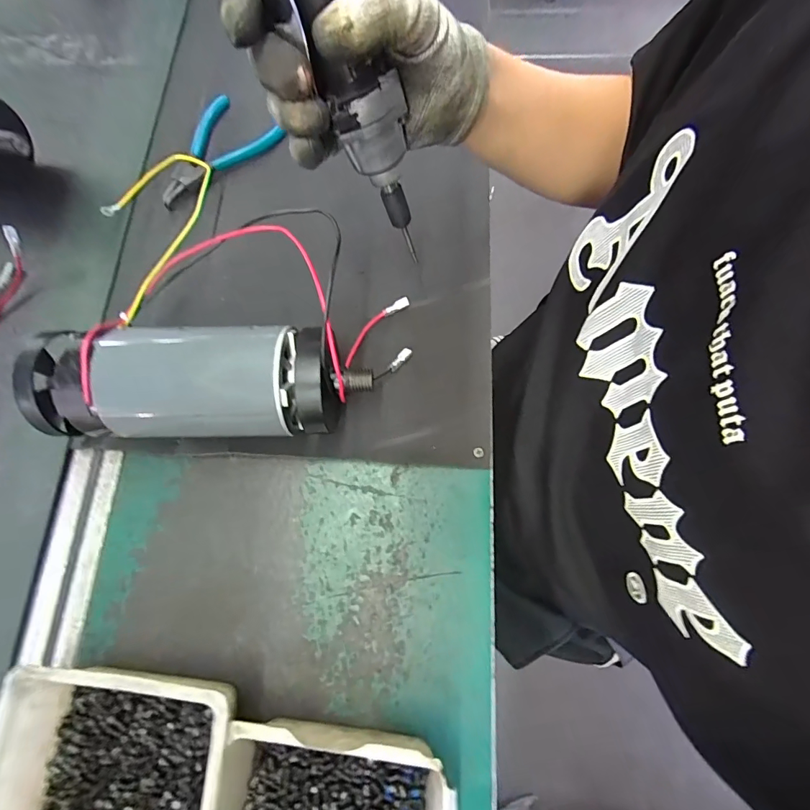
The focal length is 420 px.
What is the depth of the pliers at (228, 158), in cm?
41.8
